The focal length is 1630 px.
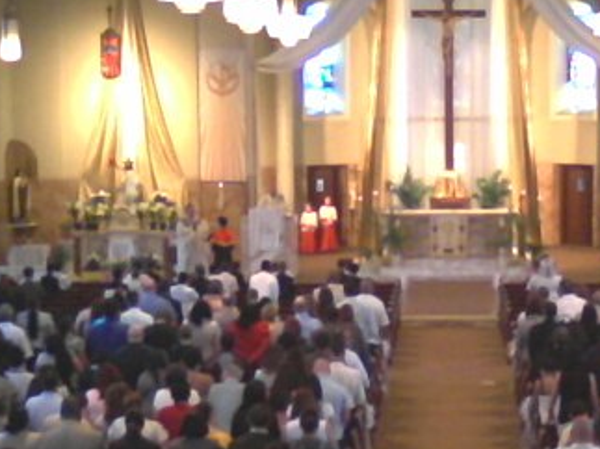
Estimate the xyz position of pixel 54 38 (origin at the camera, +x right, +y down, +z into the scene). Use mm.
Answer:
(-3785, -2895, 25787)

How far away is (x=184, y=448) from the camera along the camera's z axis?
9.07m

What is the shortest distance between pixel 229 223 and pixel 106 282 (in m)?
4.81

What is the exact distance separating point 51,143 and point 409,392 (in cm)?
1056

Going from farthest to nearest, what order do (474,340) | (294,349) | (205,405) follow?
1. (474,340)
2. (294,349)
3. (205,405)

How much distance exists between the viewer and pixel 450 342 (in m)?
20.2

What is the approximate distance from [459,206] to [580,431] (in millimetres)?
16683

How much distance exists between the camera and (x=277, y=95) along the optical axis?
2835 centimetres

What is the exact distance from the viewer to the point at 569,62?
101 feet

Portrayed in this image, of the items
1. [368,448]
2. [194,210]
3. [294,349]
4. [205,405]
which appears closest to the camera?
[205,405]

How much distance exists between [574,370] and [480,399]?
16.8 ft

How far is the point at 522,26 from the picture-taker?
97.7 ft

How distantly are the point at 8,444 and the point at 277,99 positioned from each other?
1930 cm

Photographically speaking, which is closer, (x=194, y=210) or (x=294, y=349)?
(x=294, y=349)

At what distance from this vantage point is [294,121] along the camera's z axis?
29.0 metres

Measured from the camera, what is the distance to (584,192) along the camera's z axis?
30.1m

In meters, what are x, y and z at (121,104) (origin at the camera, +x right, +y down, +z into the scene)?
(-2.70, -1.82, 25.18)

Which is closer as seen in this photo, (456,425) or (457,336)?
(456,425)

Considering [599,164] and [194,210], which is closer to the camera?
[194,210]

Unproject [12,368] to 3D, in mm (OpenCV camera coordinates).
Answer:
(-2092, 1053, 12105)

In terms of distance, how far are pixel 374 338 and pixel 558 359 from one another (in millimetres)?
3367

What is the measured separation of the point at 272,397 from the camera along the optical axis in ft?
34.6

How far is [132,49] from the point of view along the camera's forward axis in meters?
25.0
